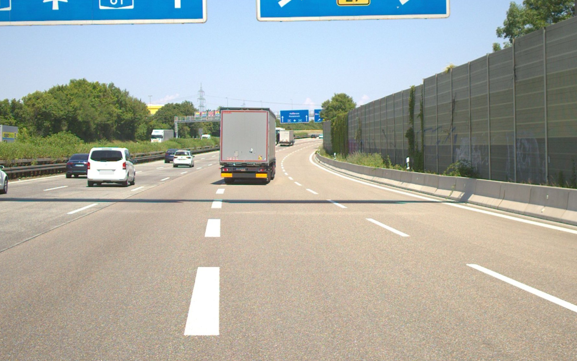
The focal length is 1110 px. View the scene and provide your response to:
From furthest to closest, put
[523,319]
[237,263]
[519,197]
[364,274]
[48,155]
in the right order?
1. [48,155]
2. [519,197]
3. [237,263]
4. [364,274]
5. [523,319]

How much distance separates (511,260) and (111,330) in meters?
8.60

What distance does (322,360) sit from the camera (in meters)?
8.50

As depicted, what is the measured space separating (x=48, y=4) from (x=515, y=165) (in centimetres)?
1820

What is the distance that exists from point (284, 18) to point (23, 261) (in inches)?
777

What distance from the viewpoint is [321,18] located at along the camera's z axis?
34.3 m

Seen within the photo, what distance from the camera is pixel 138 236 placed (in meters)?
20.7

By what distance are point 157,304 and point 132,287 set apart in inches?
59.1

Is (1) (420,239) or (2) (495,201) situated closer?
(1) (420,239)

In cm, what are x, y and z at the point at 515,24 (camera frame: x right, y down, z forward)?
(1476, -1007, 7194)

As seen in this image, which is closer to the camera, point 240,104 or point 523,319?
point 523,319

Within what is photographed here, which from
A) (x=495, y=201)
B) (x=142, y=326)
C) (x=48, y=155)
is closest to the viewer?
(x=142, y=326)

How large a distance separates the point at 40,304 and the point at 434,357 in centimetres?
455

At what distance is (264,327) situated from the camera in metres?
10.0

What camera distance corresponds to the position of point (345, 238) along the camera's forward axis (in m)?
21.0

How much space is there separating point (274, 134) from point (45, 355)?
47701 mm

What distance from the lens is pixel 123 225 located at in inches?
935

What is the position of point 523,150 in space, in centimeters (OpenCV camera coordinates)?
(851, -107, 4009)

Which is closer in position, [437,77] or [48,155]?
[437,77]

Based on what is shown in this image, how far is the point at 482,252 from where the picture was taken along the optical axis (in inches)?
722

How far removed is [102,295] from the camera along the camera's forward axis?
39.7 ft

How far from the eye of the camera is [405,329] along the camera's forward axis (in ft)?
32.6

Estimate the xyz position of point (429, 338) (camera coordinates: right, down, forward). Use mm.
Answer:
(1201, 1335, 9427)
